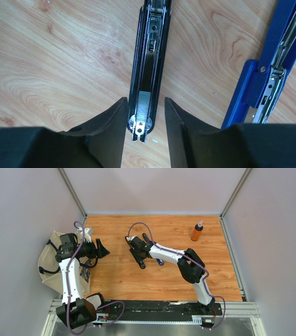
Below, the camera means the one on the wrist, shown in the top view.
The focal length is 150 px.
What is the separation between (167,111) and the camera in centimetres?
13.5

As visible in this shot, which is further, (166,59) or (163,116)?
(163,116)

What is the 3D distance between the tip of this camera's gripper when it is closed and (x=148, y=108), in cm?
1.3

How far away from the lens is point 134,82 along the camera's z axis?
0.516 feet

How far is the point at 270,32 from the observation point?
147 mm

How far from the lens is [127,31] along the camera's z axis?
162 mm

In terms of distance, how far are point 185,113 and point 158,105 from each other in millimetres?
90

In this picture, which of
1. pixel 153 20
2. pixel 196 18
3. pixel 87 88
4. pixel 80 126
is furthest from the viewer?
pixel 87 88

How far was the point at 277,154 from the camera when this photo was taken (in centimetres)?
3.0

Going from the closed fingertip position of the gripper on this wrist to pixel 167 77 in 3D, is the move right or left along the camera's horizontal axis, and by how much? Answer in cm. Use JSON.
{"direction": "right", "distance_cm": 3.0}

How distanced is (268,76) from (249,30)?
0.053m

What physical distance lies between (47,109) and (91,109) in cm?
5.8

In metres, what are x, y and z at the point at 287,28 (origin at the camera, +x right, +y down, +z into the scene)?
(0.130, -0.050, 0.137)

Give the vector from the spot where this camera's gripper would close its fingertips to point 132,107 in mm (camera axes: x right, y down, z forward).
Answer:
(-9, 8, 10)

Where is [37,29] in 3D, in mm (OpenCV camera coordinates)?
(-119, -59, 163)

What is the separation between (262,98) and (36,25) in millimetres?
251

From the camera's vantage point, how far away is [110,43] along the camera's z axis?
166 millimetres

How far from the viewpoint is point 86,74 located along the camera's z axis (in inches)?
7.00

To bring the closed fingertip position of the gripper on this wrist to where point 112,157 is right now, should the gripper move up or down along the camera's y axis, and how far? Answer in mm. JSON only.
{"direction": "down", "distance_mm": 25}

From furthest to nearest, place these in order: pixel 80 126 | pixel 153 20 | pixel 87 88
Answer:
1. pixel 87 88
2. pixel 153 20
3. pixel 80 126

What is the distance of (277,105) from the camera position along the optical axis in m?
0.187

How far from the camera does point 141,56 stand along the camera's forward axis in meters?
0.144

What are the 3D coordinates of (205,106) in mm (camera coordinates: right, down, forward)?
(74, 29, 188)

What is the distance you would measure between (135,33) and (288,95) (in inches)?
7.86

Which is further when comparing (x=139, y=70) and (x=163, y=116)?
(x=163, y=116)

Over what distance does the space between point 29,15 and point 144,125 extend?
0.169 metres

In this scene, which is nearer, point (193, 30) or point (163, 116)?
point (193, 30)
